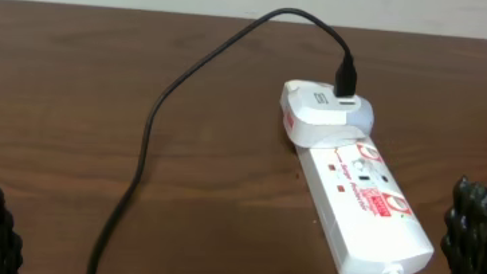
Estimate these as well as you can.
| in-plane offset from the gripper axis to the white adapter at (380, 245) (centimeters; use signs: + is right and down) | 9.9, 14.0 |
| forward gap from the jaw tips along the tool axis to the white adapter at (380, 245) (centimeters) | 13.5 |
